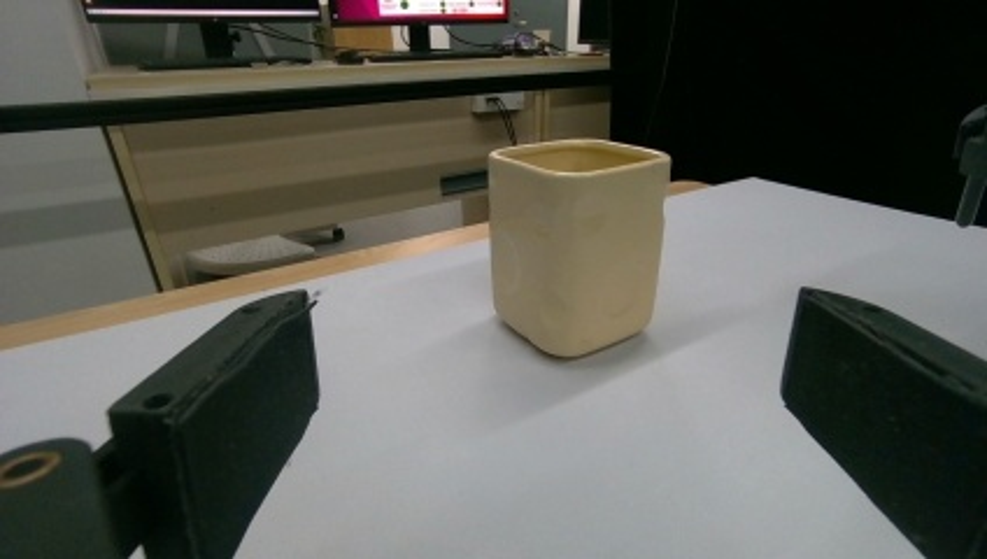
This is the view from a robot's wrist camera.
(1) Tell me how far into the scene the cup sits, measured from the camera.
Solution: 255 mm
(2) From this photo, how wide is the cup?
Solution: 99 mm
